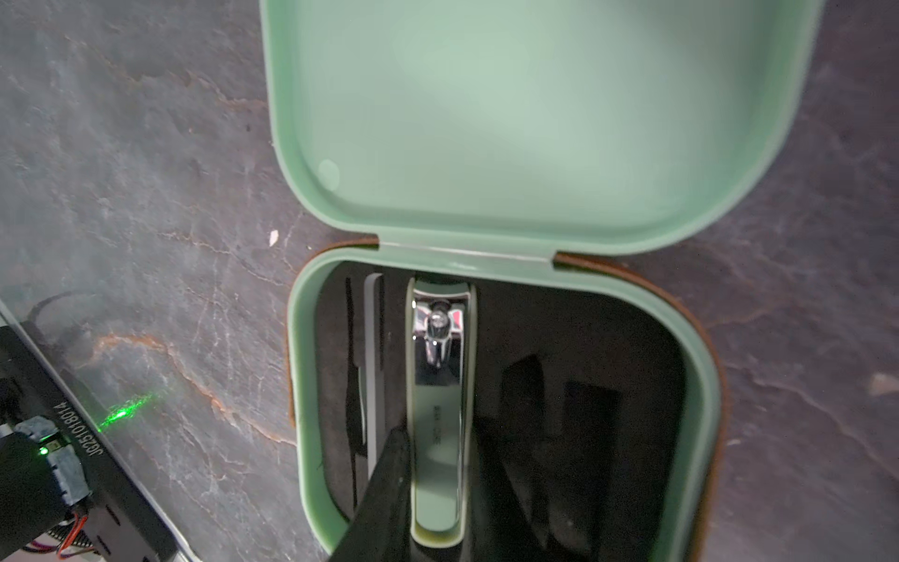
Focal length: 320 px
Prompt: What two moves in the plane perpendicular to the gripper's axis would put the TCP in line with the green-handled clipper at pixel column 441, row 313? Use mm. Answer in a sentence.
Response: Move the gripper 1 millimeter to the left and 43 millimeters up.

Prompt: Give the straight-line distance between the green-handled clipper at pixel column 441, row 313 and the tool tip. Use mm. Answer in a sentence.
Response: The green-handled clipper at pixel column 441, row 313 is located 44 millimeters from the end effector's fingertips.

